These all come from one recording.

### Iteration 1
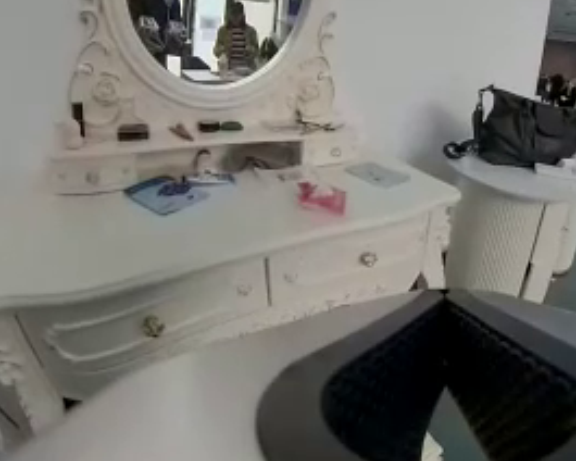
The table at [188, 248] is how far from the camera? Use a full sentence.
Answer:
The distance from the camera to the table at [188, 248] is 560 millimeters.

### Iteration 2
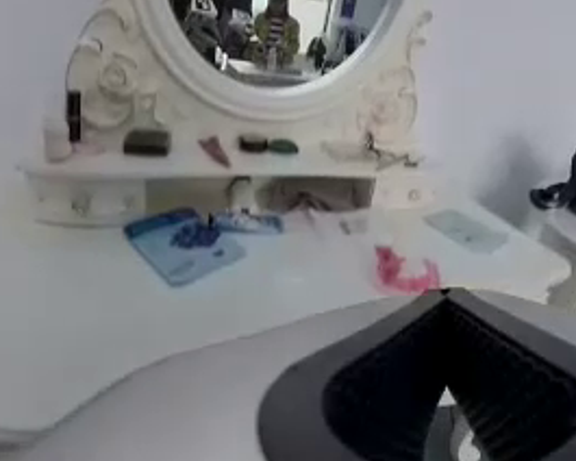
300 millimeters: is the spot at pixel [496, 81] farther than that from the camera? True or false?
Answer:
True
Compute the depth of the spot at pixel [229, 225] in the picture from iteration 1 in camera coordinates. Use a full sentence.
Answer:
The depth of the spot at pixel [229, 225] in the picture from iteration 1 is 620 millimeters.
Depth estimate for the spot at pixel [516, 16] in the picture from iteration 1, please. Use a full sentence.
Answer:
The distance between the lens and the spot at pixel [516, 16] in the picture from iteration 1 is 1028 millimeters.
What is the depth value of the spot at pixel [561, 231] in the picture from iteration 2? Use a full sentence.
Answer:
Relative to the camera, the spot at pixel [561, 231] in the picture from iteration 2 sits at a depth of 615 millimeters.
